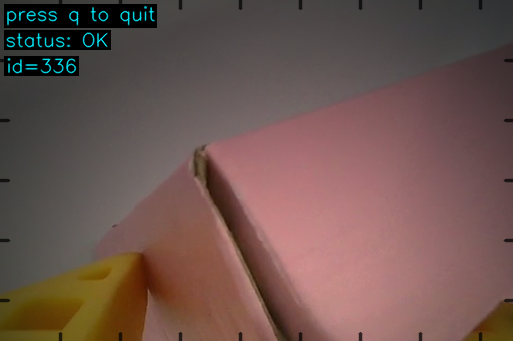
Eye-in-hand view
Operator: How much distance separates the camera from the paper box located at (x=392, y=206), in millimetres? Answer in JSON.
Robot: {"value_mm": 71}
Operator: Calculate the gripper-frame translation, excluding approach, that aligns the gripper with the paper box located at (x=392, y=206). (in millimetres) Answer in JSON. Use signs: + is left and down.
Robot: {"left_mm": -24, "down_mm": -28}
